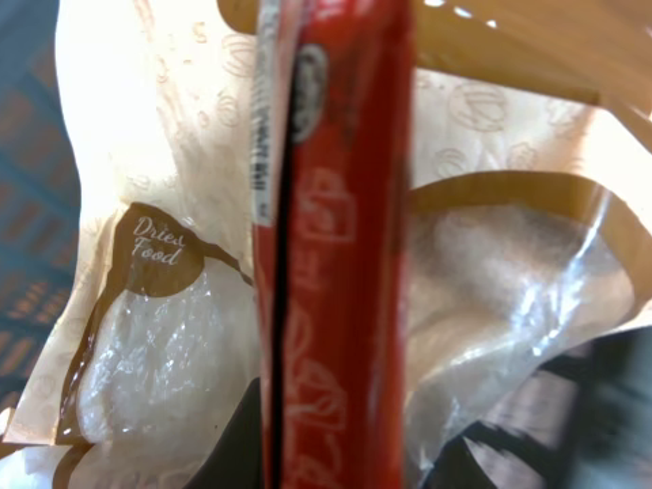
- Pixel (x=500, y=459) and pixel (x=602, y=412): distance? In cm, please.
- 10.9cm
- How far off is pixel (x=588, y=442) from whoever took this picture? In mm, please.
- 391mm
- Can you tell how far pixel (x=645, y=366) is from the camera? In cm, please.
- 41.5cm
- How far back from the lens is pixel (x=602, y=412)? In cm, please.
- 40.0cm
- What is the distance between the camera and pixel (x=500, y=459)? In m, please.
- 0.383m
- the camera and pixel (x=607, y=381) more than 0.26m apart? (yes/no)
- Yes
